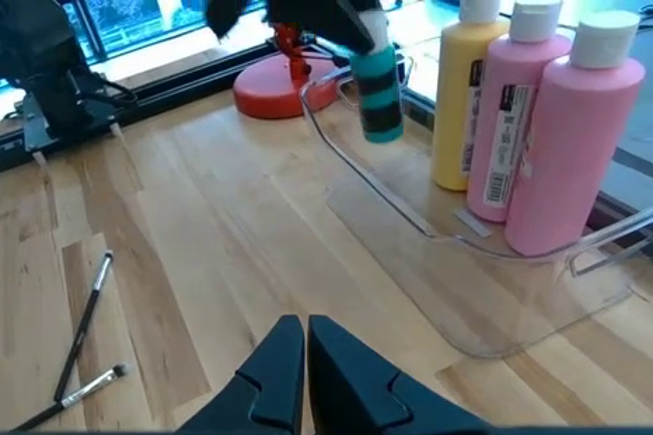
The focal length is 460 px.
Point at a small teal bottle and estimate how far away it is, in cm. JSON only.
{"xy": [374, 68], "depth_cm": 32.9}
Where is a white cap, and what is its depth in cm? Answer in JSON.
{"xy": [608, 28], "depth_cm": 23.5}
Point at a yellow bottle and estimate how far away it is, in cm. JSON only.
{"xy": [468, 37], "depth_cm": 32.2}
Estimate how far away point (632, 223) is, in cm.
22.7
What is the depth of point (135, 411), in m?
0.311
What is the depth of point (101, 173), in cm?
55.6
